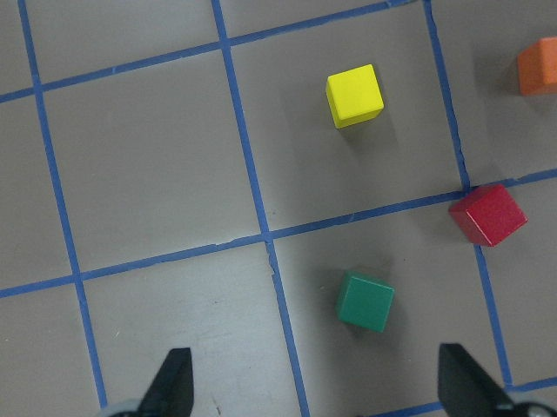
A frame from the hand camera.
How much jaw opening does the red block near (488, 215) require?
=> That'd be about 6.3 cm.
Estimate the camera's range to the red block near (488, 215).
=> That's 42.2 cm.
